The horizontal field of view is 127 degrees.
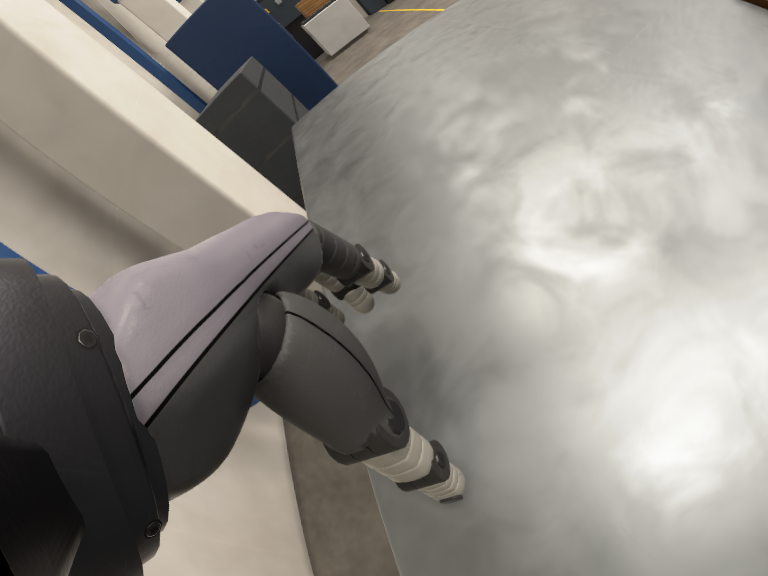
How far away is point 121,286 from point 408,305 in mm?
210

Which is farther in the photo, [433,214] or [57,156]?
[57,156]

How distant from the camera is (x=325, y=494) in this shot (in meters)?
1.182

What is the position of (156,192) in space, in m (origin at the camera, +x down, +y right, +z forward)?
(-0.350, -0.834, 1.043)

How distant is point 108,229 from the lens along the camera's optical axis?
1.208m

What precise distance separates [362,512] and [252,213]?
3.912 feet

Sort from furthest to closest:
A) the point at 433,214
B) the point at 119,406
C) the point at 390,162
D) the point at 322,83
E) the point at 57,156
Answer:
the point at 322,83
the point at 57,156
the point at 390,162
the point at 433,214
the point at 119,406

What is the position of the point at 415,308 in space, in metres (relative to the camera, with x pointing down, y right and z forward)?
(0.015, 0.022, 0.244)

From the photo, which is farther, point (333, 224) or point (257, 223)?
point (333, 224)

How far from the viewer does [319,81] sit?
92.75 inches

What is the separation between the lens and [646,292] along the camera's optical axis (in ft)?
0.495

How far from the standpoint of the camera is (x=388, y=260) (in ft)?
0.932

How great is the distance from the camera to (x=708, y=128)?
15.2 centimetres

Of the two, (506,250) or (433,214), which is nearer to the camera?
(506,250)

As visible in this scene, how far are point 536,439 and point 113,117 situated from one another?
133.8 centimetres

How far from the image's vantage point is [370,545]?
3.193 feet

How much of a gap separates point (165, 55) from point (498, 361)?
457.0 cm

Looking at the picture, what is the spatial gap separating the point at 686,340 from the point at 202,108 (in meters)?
3.185

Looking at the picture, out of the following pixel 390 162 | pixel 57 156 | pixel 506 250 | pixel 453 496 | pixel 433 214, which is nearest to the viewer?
pixel 453 496

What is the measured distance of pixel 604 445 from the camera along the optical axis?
132 mm

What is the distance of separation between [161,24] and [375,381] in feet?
13.222

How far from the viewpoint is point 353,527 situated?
1.045 metres

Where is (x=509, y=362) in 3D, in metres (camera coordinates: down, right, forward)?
(0.042, 0.071, 0.185)
